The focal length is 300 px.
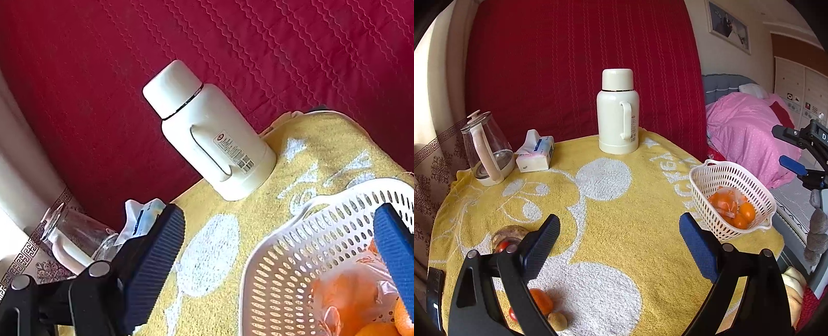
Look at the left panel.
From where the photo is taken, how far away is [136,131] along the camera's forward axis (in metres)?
1.11

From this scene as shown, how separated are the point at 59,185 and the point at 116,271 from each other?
1334 millimetres

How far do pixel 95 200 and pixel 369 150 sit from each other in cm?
118.5

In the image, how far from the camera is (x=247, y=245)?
40.1cm

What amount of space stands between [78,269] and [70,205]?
78.8cm

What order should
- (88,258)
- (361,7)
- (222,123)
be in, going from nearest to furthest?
(222,123) < (88,258) < (361,7)

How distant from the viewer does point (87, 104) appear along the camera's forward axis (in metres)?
1.13

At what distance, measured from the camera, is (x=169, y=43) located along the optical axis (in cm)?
97.8

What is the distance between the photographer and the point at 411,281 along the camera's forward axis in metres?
0.07

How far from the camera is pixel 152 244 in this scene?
0.10 m

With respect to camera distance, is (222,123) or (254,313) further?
(222,123)

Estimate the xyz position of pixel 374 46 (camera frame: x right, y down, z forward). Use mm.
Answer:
(521, -383, 790)

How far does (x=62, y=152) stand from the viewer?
124.5cm

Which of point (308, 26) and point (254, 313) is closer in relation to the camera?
point (254, 313)

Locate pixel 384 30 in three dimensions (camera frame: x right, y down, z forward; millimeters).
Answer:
(555, -437, 761)

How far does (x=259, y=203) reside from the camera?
0.45 metres

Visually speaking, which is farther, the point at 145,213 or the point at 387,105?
the point at 387,105

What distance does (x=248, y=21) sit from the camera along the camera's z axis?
0.89 m

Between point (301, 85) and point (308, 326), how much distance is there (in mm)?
814

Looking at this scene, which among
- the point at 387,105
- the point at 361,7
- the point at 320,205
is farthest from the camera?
the point at 387,105

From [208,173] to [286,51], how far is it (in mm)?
597

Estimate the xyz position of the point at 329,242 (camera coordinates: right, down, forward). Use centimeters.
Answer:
(11.0, 7.3, 25.8)

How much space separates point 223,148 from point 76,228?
39.6 centimetres
